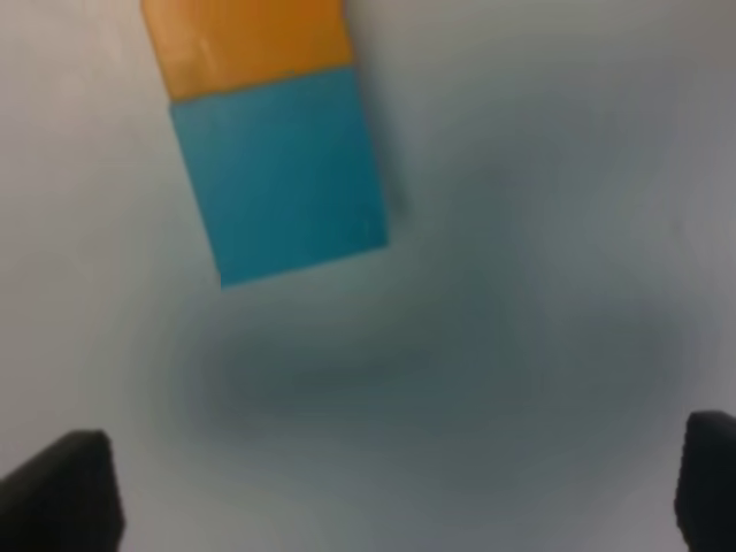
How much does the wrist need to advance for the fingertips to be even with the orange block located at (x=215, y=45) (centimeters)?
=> 6.3 cm
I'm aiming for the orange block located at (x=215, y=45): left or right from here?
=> Left
